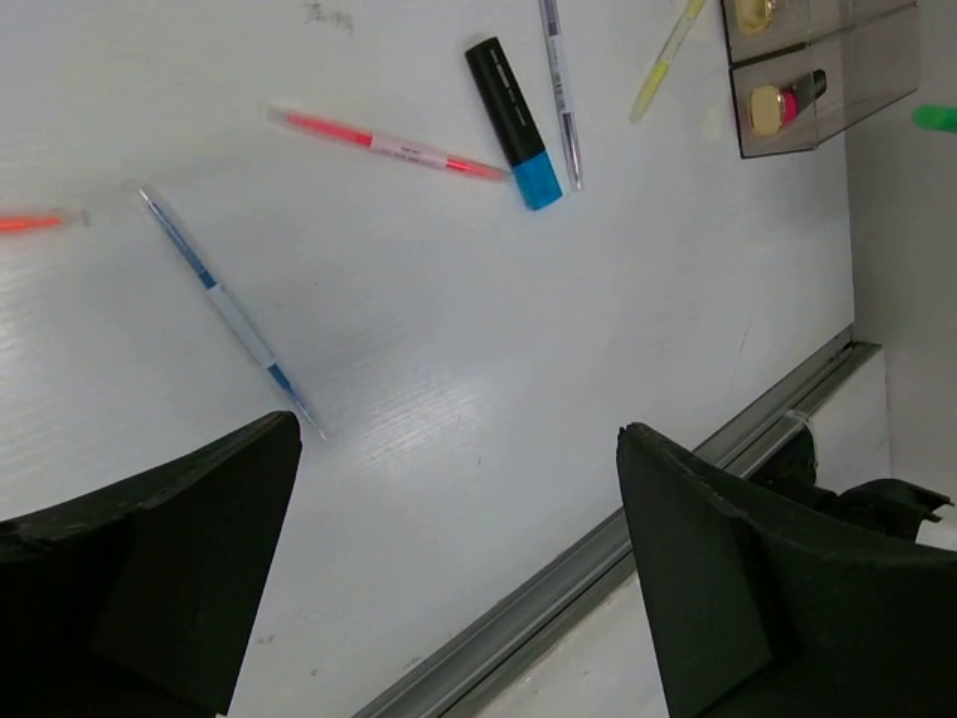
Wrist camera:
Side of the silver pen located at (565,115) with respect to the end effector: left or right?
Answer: Hmm, right.
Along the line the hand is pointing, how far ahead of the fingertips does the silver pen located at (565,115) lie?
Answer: 0.301 meters in the pointing direction.
